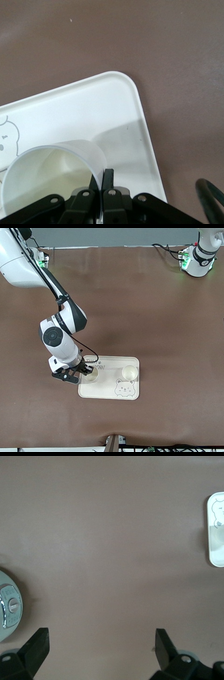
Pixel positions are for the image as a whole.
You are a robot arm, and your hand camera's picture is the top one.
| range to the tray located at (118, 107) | 235 millimetres |
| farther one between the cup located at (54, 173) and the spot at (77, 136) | the spot at (77, 136) |
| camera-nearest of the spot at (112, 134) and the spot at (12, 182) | the spot at (12, 182) |
